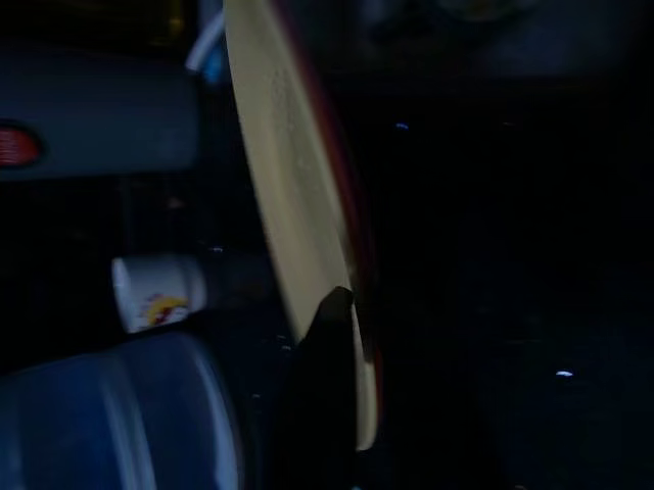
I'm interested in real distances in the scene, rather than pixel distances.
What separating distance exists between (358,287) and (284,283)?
15.8cm

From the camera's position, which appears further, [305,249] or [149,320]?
[149,320]

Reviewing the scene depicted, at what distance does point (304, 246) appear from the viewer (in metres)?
0.218

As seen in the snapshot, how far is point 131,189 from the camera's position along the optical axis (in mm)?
540

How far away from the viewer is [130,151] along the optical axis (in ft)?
1.349

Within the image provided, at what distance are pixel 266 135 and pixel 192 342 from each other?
14.61 inches

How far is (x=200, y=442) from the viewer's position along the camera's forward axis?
45.3cm

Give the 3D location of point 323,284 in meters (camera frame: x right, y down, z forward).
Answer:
(-0.003, 0.019, 0.202)

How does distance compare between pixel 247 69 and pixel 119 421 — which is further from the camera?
pixel 119 421

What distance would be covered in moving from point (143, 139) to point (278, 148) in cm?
26.1

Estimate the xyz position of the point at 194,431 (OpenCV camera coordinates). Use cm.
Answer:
(-14.7, 20.3, 45.4)

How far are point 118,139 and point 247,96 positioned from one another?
243 millimetres

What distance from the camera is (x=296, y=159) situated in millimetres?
205

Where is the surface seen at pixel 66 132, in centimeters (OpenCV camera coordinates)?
(-23.3, -10.0, 36.9)

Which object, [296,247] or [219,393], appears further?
[219,393]

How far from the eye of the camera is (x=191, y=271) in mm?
485

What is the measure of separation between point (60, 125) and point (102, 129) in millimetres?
34

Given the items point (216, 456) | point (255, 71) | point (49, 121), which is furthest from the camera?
point (216, 456)

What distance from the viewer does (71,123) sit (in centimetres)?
36.8

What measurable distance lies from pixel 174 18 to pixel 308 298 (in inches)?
15.21

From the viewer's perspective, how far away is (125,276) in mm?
451

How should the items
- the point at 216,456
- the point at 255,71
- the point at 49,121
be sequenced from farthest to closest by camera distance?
the point at 216,456 > the point at 49,121 > the point at 255,71

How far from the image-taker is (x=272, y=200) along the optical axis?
0.235m
